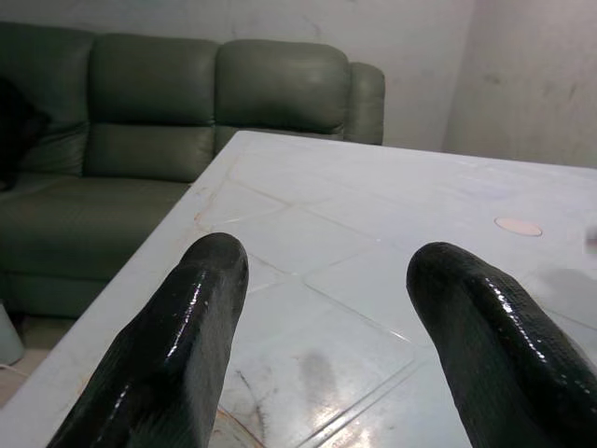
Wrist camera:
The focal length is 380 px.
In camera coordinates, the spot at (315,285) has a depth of 11.6 inches.
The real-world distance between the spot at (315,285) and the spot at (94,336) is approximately 6.0 inches.
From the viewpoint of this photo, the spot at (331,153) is 29.1 inches away.
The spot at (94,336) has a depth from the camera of 8.9 inches.
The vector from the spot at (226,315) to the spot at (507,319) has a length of 2.2 inches.
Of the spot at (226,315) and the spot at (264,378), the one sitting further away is the spot at (264,378).
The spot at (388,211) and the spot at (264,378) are 11.7 inches apart.
